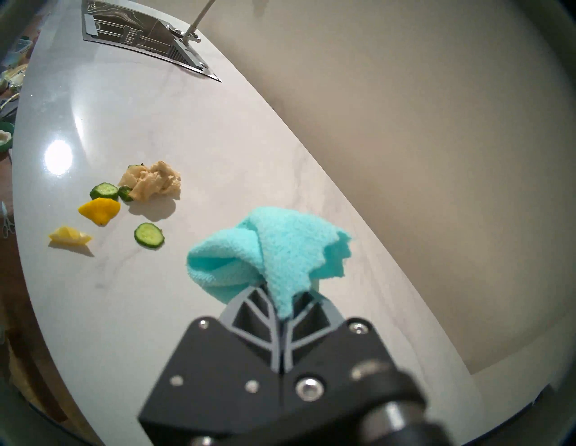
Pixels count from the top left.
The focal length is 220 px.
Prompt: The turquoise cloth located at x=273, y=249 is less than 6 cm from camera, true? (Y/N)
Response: N

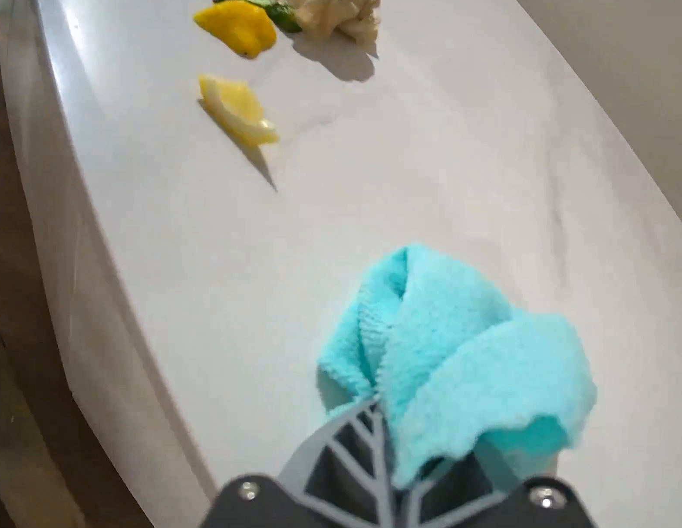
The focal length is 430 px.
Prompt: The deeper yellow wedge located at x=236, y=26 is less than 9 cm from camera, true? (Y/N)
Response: N

